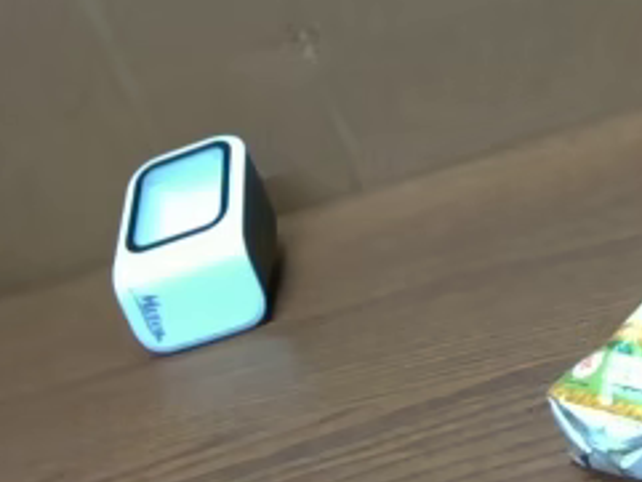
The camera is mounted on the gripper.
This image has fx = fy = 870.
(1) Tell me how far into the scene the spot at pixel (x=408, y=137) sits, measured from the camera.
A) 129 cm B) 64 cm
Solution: B
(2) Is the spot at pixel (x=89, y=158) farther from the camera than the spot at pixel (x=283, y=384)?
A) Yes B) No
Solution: A
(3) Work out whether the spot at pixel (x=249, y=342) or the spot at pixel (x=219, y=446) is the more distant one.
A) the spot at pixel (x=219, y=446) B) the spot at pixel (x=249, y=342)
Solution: B
